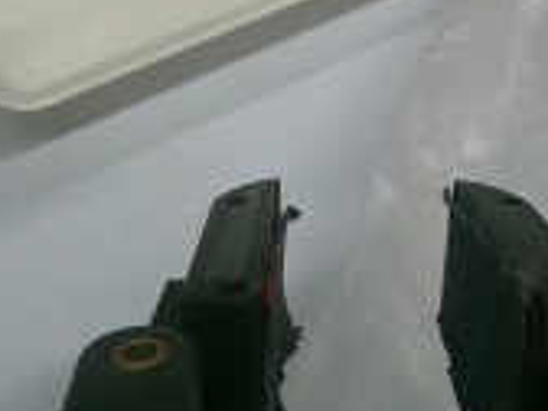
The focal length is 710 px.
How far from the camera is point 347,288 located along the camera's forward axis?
17.6cm

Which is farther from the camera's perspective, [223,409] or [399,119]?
[399,119]

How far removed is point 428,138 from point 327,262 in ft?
0.165

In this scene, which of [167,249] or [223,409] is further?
[167,249]

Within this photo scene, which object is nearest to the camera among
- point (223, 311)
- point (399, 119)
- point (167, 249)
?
point (223, 311)

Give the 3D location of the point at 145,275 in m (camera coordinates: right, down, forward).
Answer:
(-0.032, 0.017, 0.176)

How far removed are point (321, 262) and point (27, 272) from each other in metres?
0.072

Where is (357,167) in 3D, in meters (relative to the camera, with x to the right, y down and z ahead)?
(0.023, -0.010, 0.198)

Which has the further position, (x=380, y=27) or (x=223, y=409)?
(x=380, y=27)

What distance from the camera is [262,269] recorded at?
86 mm

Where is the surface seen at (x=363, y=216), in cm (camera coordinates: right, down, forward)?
(2.4, 0.3, 18.9)

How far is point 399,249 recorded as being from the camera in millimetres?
182

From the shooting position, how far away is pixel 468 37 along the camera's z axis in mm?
223

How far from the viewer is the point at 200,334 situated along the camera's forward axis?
79mm

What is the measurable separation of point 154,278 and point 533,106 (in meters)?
0.119

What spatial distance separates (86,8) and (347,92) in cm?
8.8

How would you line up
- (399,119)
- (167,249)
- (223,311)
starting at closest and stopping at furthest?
(223,311) < (167,249) < (399,119)

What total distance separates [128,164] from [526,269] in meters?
0.135

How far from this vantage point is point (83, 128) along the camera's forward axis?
0.202 meters

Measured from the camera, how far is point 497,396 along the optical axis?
0.268 feet

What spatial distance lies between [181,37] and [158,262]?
6.4 centimetres

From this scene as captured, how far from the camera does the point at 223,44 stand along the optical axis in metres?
0.222

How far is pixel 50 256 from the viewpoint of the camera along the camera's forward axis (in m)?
0.178
